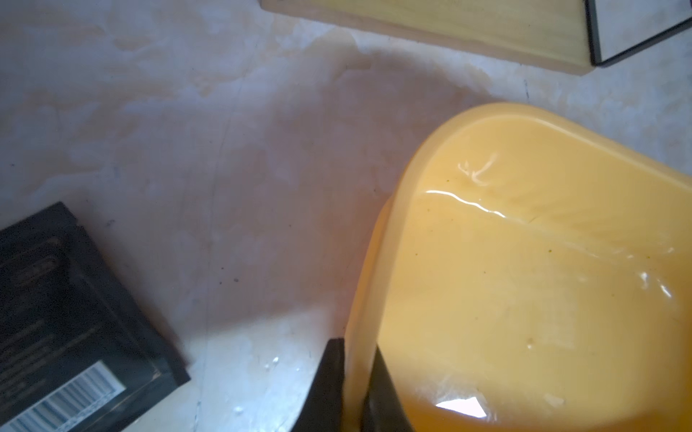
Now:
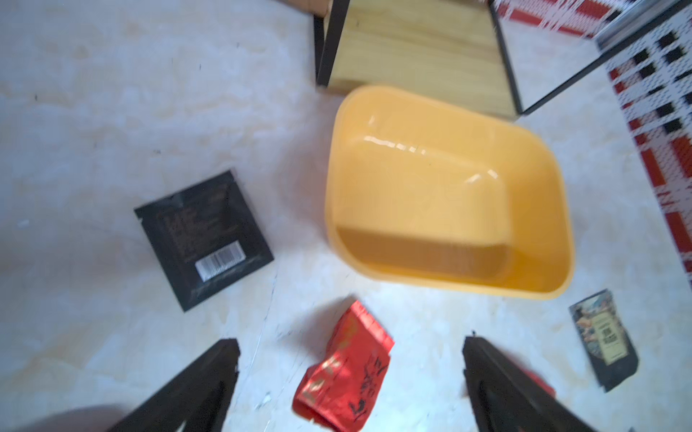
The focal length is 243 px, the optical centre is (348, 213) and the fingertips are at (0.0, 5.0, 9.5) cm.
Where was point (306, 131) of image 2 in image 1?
[245, 98]
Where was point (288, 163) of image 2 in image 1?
[209, 170]
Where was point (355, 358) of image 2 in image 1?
out of view
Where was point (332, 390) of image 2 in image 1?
out of view
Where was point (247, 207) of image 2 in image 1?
[118, 278]
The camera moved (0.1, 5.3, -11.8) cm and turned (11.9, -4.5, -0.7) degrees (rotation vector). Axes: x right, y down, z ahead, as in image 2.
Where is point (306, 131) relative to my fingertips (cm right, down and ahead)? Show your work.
Match in image 1: (245, 98)
Lens distortion: small
Without the rotation = (245, 98) rotated by (-11.9, 4.5, 0.7) degrees = (274, 156)
Disparity in x = 274 - 306 = -32 px
Pixels from centre = 274 - 348 = -74 px
Depth = (focal length × move right - pixels from centre × move ahead) / disparity = (243 × 0.1 - (-74) × (-11.8)) / (-32) = (24.3 - 873.2) / (-32) = -848.9 / (-32) = 26.5 cm
Right of the camera ≈ -4.6 cm
Down from the camera ≈ -8.4 cm
Offset = (right, down, depth) - fingertips = (-4.6, -8.4, 26.5) - (0.0, 5.0, 9.5) = (-4.6, -13.4, 17.0) cm
If I closed now, would that point be between the fingertips? no
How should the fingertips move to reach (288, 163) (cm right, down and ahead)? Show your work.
Match in image 1: (209, 170)
Lens distortion: small
Without the rotation = (209, 170) rotated by (-11.9, 4.5, 0.7) degrees = (235, 220)
Disparity in y = 220 - 163 = 57 px
Pixels from centre = 220 - 213 = 7 px
Depth = (focal length × move down - pixels from centre × move ahead) / disparity = (243 × 5.3 - 7 × (-11.8)) / 57 = (1287.9 - (-82.6)) / 57 = 1370.5 / 57 = 24.0 cm
Right of the camera ≈ -5.9 cm
Down from the camera ≈ -4.6 cm
Offset = (right, down, depth) - fingertips = (-5.9, -4.6, 24.0) - (0.0, 5.0, 9.5) = (-5.9, -9.6, 14.5) cm
If I closed now, would that point be between the fingertips? no
